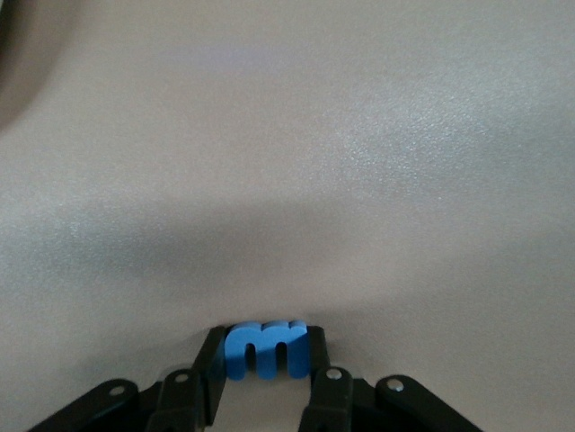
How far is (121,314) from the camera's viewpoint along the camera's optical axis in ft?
0.514

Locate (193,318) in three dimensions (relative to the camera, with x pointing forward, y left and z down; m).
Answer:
(0.157, 0.043, 0.045)

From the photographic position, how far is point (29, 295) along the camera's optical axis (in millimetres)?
156

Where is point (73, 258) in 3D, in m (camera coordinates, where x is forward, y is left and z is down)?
(0.155, 0.097, 0.019)

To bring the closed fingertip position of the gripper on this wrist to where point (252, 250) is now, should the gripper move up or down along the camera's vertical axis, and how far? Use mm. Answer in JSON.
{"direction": "up", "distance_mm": 45}

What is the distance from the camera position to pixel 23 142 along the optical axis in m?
0.152

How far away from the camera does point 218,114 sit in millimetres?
152

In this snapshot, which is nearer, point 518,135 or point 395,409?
point 395,409

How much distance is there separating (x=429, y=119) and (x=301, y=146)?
0.058 m

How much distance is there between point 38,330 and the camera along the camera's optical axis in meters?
0.157

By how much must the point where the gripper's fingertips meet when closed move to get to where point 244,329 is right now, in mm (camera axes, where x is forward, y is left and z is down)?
(-13, 9, -11)

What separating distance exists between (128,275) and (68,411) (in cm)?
6.5

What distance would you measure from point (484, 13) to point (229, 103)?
118 millimetres

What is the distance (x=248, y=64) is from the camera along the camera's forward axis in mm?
151

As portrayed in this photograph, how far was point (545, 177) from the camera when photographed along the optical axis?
0.154 meters

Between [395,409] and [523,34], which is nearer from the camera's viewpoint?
[395,409]

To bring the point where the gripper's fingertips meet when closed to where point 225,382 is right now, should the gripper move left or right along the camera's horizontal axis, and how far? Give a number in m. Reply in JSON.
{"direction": "left", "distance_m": 0.018}

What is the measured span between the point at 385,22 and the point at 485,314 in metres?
0.137

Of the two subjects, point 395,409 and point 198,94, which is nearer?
point 395,409

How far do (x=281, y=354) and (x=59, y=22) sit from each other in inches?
6.89

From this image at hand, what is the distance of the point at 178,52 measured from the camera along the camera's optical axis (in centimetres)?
15.1

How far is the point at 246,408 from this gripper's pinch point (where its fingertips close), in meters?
0.030

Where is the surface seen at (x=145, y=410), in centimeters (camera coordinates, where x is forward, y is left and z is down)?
(10.6, 4.4, 5.9)

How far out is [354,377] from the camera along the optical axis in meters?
0.158

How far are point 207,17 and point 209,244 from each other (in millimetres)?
99
